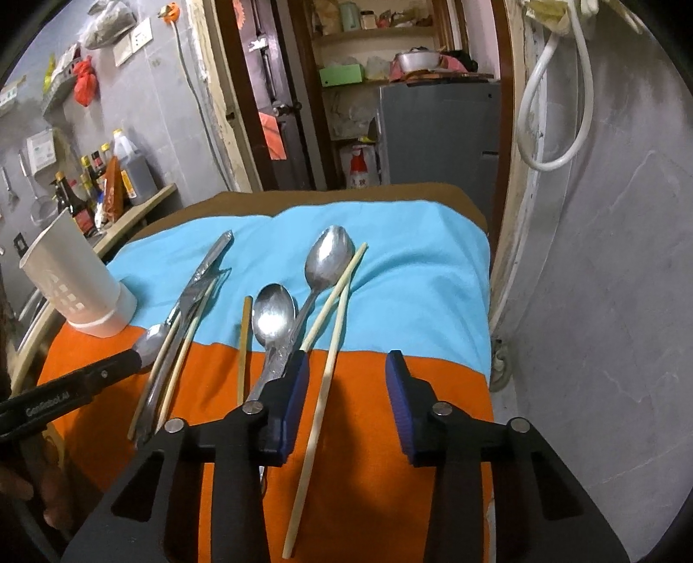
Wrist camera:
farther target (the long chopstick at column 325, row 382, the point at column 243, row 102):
the point at column 243, row 102
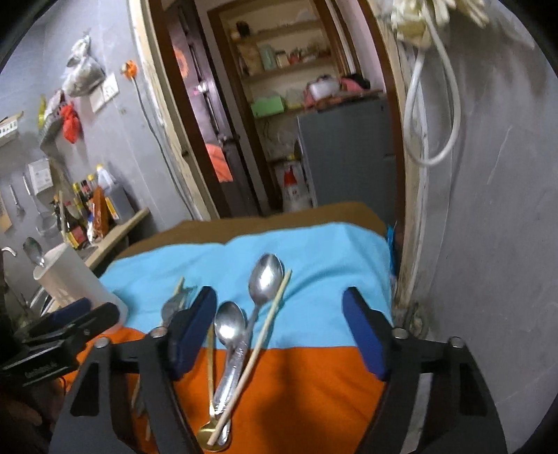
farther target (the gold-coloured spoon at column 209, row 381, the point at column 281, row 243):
the point at column 281, row 243
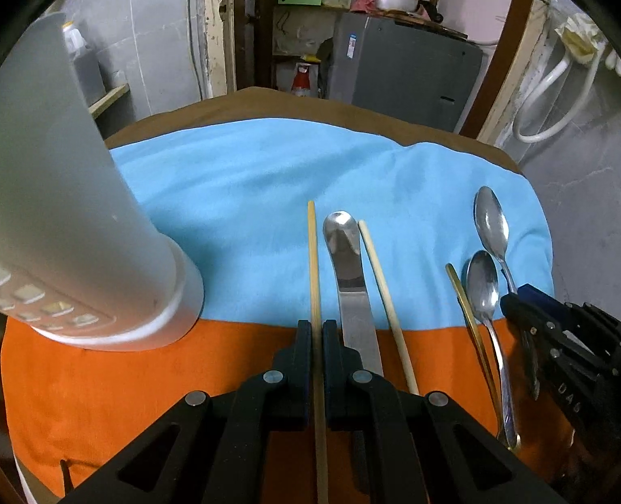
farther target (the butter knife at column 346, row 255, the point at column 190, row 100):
the point at column 190, row 100
